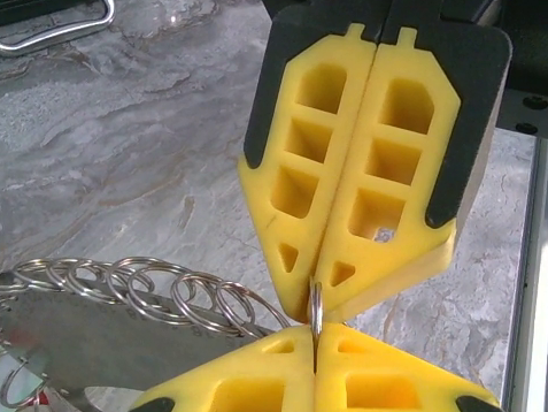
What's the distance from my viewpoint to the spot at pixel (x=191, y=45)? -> 375 millimetres from the camera.
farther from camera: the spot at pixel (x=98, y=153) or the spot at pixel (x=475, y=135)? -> The spot at pixel (x=98, y=153) is farther.
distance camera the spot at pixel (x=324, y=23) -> 98 millimetres, roughly.
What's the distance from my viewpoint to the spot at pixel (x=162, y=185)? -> Approximately 280 millimetres.
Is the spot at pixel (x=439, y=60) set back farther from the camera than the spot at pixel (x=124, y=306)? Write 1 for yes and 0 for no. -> 0
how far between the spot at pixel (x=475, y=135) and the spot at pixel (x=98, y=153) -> Roughly 255 millimetres in a straight line.
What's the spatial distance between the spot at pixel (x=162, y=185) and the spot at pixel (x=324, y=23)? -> ~200 millimetres
